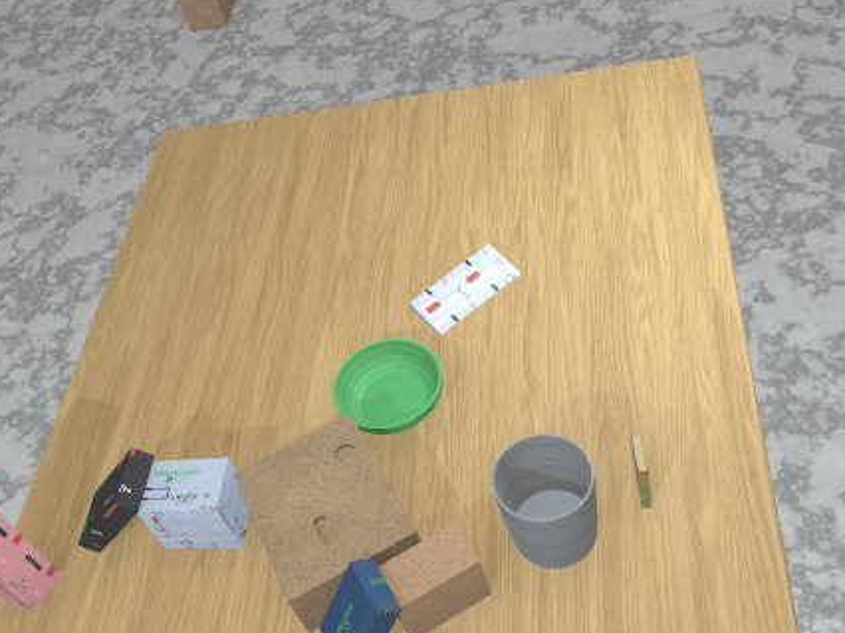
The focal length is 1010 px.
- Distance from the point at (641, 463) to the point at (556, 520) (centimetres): 9.7 centimetres
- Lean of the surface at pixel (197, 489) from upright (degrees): 90 deg
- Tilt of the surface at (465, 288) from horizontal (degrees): 15 deg
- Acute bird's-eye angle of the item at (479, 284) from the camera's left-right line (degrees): 39 deg
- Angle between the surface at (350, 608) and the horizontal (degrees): 53 deg
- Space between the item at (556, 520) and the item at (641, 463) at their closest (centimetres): 3.6 centimetres
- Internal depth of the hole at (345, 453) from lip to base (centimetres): 0.4 centimetres
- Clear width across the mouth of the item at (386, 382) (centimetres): 10.3 centimetres
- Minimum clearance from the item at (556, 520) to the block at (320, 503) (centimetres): 7.0 centimetres
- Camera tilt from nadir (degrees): 43 deg
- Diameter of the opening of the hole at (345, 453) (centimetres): 2.1 centimetres
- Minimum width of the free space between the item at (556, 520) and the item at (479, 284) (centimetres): 21.8 centimetres
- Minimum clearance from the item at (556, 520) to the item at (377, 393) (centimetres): 12.1 centimetres
